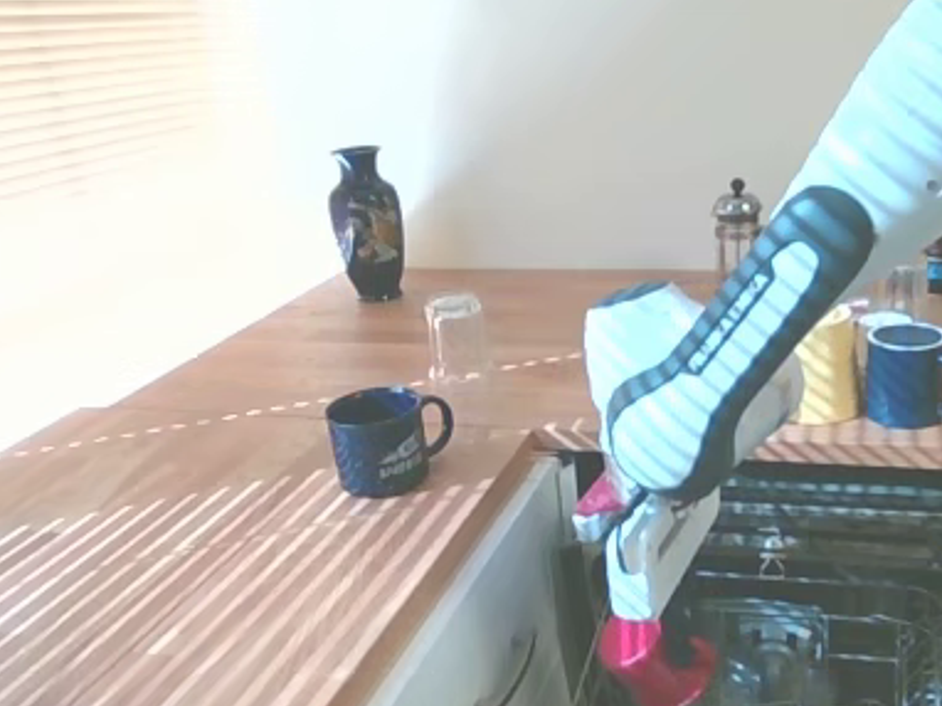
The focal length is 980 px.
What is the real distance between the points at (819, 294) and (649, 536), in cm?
27.8
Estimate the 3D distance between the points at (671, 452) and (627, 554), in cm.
14.6
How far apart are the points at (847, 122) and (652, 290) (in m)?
0.232
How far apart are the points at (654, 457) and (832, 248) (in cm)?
19.0
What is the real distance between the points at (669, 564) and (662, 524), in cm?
3.9
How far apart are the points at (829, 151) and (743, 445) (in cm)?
21.2
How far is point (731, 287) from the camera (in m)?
0.634
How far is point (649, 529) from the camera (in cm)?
80.1
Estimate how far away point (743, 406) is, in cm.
65.3
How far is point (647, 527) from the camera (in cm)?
80.2
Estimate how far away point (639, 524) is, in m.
0.808
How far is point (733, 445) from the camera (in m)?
0.680
